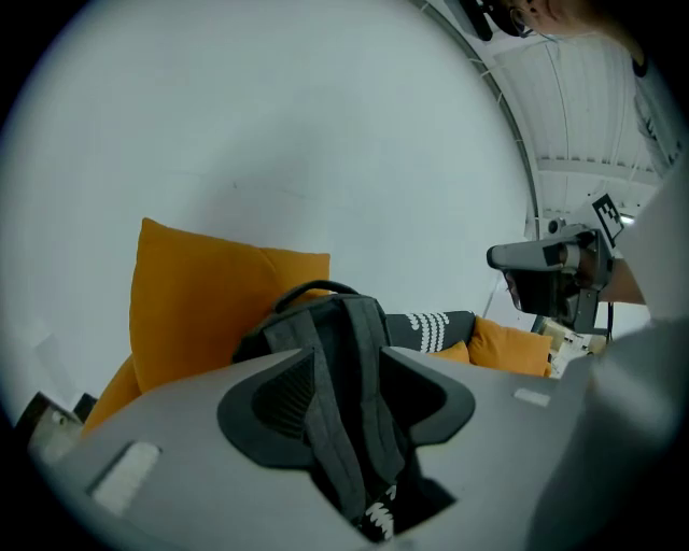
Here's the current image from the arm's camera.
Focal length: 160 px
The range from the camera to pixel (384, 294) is 529 mm.
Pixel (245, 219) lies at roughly 300 mm from the camera.
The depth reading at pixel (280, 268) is 294 mm.
